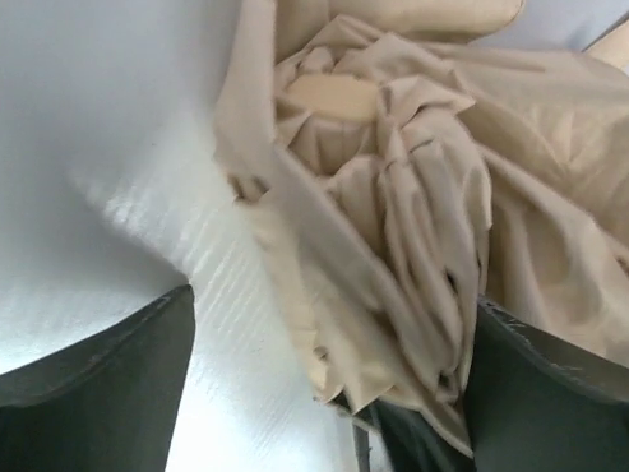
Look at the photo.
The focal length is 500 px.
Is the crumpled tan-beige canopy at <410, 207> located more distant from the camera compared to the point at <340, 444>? no
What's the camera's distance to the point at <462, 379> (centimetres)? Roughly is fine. About 12cm.
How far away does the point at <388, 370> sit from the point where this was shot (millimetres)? Approximately 119mm.
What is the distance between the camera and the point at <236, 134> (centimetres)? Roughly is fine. The point at <236, 134> sits about 11cm away.
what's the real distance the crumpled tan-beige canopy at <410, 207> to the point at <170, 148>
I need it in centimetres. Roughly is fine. Just about 6cm.
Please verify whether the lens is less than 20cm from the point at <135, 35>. yes
